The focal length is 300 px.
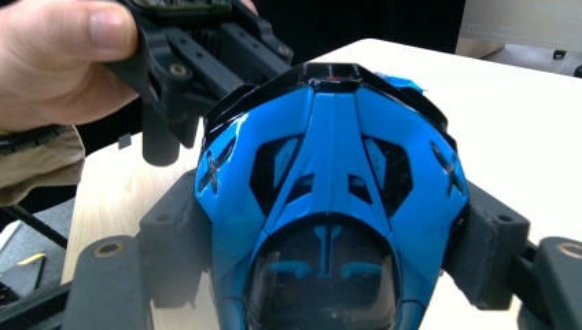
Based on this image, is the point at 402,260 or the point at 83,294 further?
the point at 402,260

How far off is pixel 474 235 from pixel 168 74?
0.336ft

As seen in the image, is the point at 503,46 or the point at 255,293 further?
the point at 503,46

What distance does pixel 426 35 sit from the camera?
47.73 inches

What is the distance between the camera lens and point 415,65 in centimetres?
48.3

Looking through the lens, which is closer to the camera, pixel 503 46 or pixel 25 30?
pixel 25 30

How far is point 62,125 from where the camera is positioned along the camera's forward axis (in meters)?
0.19

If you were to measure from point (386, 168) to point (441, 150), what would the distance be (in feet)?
0.04

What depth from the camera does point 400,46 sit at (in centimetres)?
56.4

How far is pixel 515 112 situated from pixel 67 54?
1.317ft

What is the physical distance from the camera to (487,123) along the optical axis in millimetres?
326

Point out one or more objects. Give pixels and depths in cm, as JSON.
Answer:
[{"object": "blue helmet-shaped toy", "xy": [328, 200], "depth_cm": 6.6}]

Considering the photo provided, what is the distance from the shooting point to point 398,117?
65mm

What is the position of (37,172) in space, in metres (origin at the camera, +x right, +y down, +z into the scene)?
(-0.171, 0.005, 0.200)

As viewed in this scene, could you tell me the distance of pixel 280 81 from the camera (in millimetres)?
66

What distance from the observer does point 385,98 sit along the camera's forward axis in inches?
2.52

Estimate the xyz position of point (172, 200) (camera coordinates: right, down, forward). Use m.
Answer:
(-0.029, 0.009, 0.075)

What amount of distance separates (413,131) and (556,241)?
0.04m
